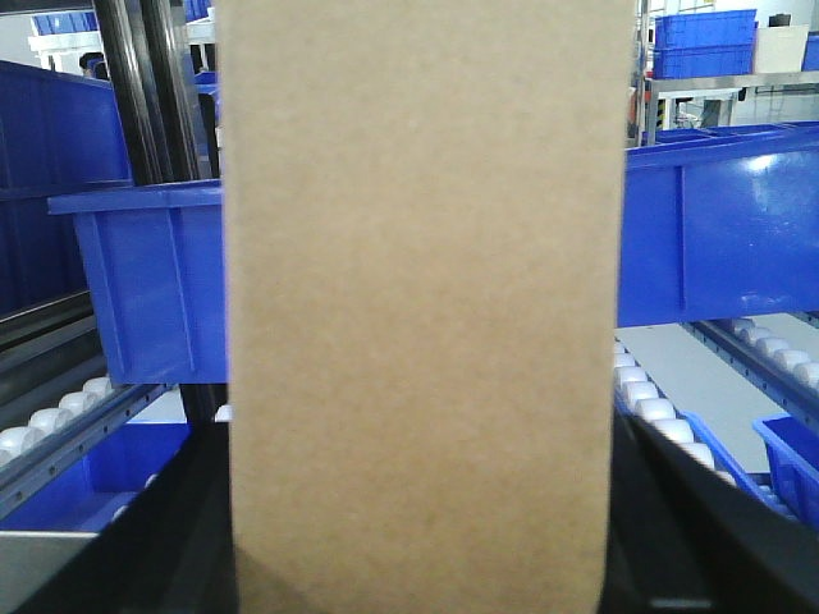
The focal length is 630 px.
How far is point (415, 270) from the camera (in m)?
0.07
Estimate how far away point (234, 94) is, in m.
0.07
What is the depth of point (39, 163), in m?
0.88
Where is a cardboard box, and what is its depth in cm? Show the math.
Location: (422, 308)
Endpoints: (228, 307), (616, 307)
Span in the image = 616 - 228 = 388 px
True span: about 4.8 cm
Distance = focal length * true span / span in the image = 630 * 4.8 / 388 = 7.8 cm
